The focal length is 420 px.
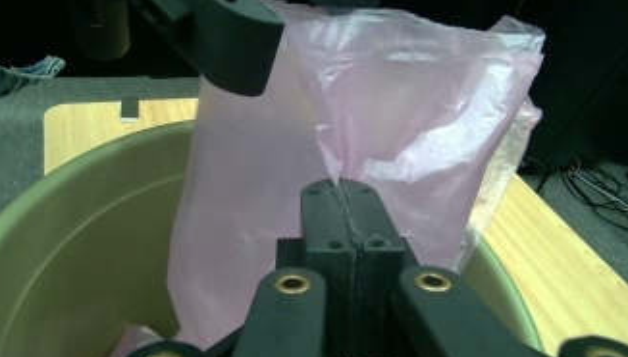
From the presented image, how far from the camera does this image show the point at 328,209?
0.314 ft

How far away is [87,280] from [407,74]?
17.5cm

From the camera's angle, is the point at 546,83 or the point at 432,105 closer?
the point at 432,105

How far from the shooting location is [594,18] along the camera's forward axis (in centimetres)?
136.6

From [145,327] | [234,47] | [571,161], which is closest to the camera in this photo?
[234,47]

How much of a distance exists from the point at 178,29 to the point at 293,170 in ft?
0.225

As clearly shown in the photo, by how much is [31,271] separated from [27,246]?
0.039 ft

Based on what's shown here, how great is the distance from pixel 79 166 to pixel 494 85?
0.171m

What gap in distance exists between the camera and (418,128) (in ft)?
0.485

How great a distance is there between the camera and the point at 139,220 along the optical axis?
218 mm

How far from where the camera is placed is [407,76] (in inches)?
5.90

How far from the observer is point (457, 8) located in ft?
4.575

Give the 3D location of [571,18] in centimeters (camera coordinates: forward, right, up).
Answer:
(140.4, 84.5, 52.6)

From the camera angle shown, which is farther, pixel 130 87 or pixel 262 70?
pixel 130 87

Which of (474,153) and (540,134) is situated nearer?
(474,153)

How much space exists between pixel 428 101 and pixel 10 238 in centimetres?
16.0

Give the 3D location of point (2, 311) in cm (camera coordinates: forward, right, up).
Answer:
(14.7, -11.3, -4.8)

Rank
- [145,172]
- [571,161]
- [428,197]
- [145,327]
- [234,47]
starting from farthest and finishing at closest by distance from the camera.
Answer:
[571,161] > [145,327] > [145,172] > [428,197] > [234,47]

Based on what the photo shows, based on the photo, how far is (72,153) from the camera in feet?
1.457

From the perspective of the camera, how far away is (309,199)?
0.344 feet

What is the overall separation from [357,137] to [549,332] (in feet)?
1.313

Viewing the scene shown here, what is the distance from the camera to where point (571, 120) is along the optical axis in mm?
1535

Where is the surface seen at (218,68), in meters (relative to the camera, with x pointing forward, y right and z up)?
(0.100, -0.023, 0.026)
